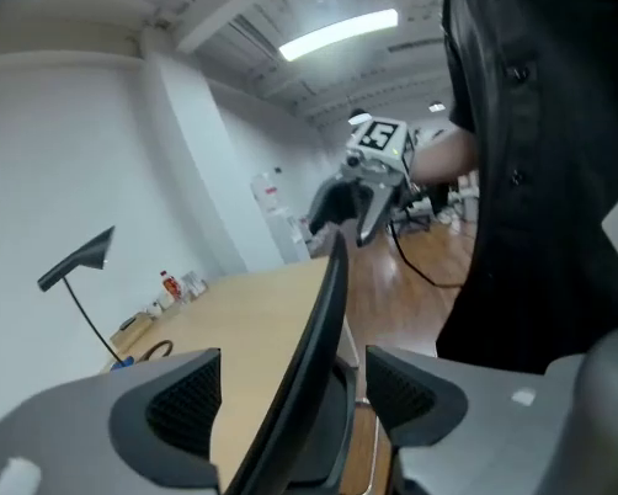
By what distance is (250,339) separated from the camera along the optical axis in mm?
466

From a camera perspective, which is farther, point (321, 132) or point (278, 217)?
point (321, 132)

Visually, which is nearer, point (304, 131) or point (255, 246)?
point (255, 246)

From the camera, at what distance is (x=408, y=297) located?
135.8 centimetres

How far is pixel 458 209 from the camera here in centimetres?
227.3

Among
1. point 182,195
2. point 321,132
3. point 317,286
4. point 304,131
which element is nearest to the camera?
point 317,286

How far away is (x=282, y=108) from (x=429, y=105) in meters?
3.754

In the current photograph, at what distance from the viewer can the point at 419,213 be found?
2.461 meters

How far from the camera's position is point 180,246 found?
1.143 m

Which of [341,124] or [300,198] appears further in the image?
[341,124]

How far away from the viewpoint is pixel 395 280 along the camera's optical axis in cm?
160.4

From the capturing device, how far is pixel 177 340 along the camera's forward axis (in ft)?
1.831

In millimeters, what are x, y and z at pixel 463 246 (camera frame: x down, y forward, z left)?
(-24, 1606, -1580)

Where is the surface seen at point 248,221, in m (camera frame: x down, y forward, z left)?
(-0.231, 1.527, 0.520)

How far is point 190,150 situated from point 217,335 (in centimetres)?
121.6

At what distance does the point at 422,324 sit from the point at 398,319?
17.6cm

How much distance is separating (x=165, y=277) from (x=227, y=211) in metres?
0.706

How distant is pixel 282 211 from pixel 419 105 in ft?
16.110

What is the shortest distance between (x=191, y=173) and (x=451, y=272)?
2195 millimetres

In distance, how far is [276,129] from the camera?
3021 millimetres

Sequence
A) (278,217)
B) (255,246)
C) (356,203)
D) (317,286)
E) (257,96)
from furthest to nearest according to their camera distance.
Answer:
1. (257,96)
2. (278,217)
3. (255,246)
4. (317,286)
5. (356,203)

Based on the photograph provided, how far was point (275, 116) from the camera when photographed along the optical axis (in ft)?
10.070

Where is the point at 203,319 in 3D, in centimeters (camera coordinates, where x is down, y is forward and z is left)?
(29.1, 64.7, 42.4)
